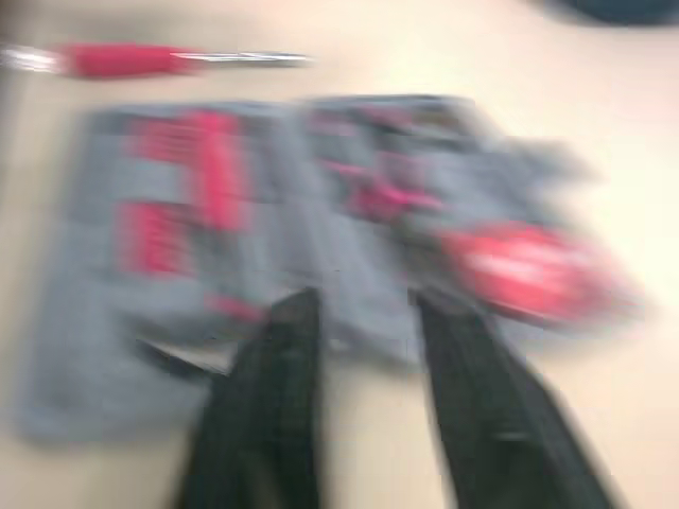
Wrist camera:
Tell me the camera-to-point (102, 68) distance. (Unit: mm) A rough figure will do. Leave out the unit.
308

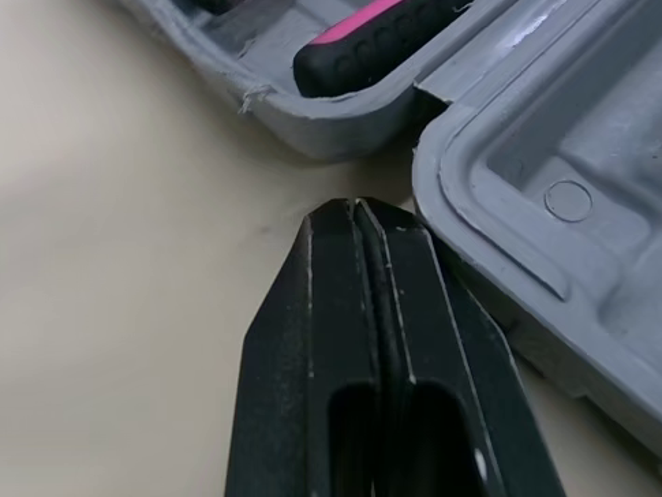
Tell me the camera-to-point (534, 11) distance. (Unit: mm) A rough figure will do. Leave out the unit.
94

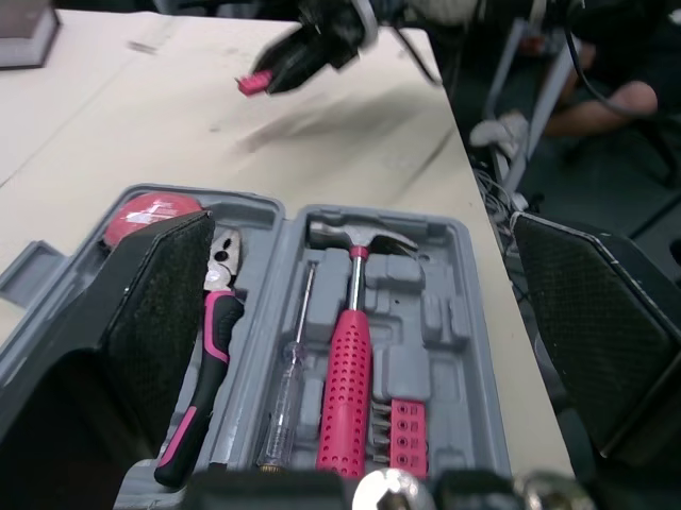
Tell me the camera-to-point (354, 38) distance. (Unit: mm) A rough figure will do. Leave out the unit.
325

